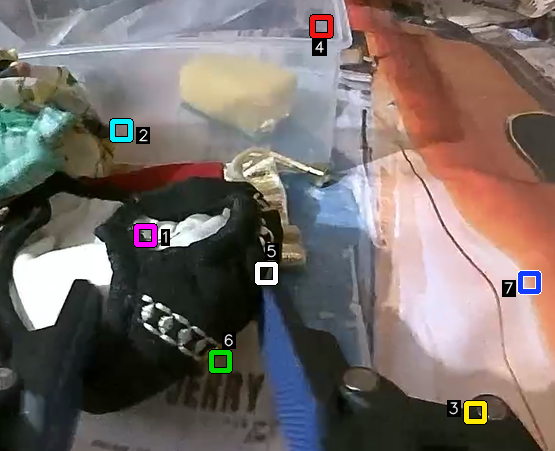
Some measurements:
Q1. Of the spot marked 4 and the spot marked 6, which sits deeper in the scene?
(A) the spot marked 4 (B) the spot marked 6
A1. (A) the spot marked 4

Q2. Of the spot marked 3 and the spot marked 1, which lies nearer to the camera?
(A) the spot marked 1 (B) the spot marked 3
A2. (B) the spot marked 3

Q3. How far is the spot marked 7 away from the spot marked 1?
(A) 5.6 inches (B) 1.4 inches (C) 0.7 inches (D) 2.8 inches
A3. (A) 5.6 inches

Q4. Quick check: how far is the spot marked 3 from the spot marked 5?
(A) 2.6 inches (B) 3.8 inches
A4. (A) 2.6 inches

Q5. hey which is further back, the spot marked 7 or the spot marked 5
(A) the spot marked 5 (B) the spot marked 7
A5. (B) the spot marked 7

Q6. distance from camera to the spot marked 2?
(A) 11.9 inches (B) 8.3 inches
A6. (B) 8.3 inches

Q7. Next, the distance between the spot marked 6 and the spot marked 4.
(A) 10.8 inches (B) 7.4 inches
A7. (A) 10.8 inches

